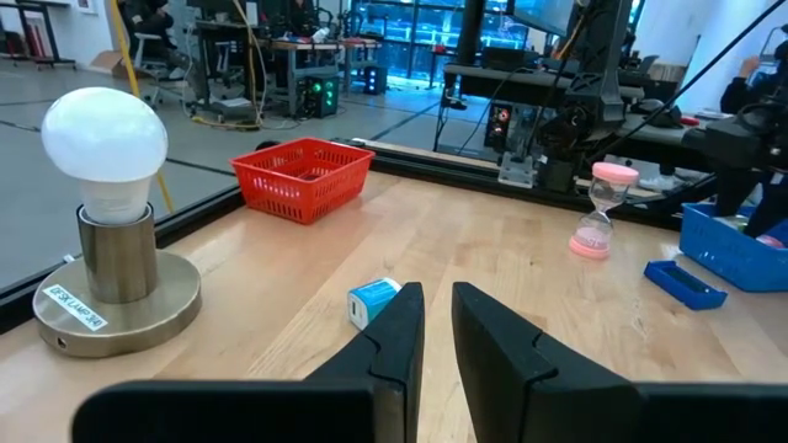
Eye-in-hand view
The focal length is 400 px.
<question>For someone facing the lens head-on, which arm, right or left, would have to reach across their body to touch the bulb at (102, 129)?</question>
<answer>Left.</answer>
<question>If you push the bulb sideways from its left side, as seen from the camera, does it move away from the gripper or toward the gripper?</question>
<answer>Toward the gripper.</answer>
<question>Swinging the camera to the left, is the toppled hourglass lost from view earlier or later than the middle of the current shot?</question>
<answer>Earlier.</answer>
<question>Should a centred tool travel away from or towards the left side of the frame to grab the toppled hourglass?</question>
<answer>Away from.</answer>
